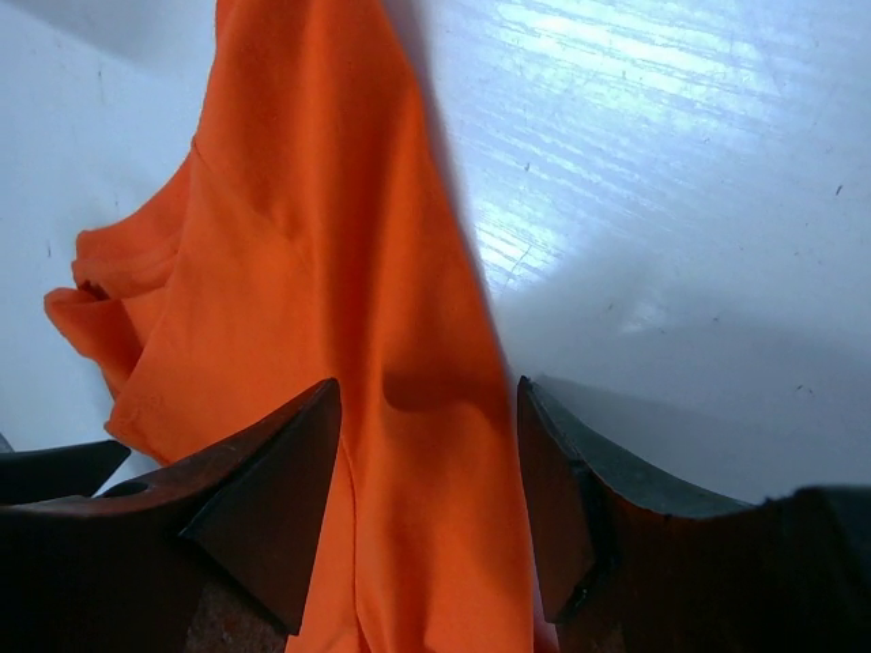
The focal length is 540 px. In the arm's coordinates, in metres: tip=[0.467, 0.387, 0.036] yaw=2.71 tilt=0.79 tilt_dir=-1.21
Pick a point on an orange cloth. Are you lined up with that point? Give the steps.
Orange cloth: at (297, 257)
Where the gripper would land if it went straight down: (430, 388)
Gap right in the image ≈ -0.055 m
Gap up in the image ≈ 0.030 m
Image right, in the arm's axes = (cos(yaw), sin(yaw)) = (cos(2.71), sin(2.71)) = (-0.908, 0.418)
Image up, in the arm's axes = (-sin(yaw), cos(yaw)) = (-0.418, -0.908)
Move = gap right × image right + gap up × image up = -0.055 × (-0.908, 0.418) + 0.030 × (-0.418, -0.908) = (0.037, -0.050) m
Goal = tip + move = (0.467, 0.387) + (0.037, -0.050) = (0.504, 0.337) m
Distance to move = √(0.037² + (-0.050)²) = 0.062 m
Lined up (within 0.02 m)? 0.062 ≥ 0.02, so no
